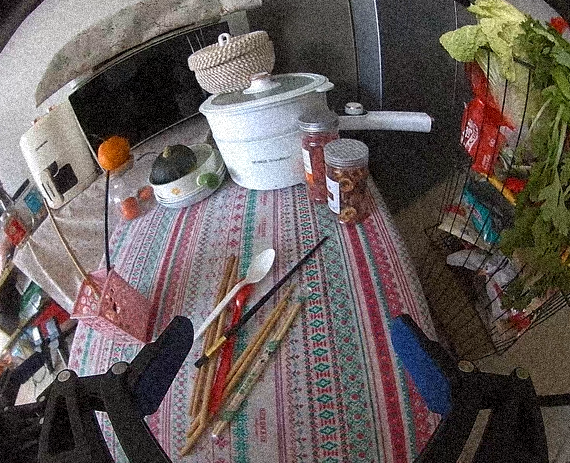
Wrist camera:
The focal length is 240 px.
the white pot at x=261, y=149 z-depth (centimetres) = 35.3
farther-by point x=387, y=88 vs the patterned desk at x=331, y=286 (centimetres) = 12.4
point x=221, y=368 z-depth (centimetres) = 22.9
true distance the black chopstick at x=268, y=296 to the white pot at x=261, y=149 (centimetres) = 22.1
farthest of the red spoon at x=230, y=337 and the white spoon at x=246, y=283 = white spoon
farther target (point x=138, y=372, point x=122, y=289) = point x=122, y=289
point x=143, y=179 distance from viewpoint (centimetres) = 46.7
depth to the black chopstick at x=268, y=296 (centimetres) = 28.2
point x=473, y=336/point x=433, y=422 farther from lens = point x=473, y=336
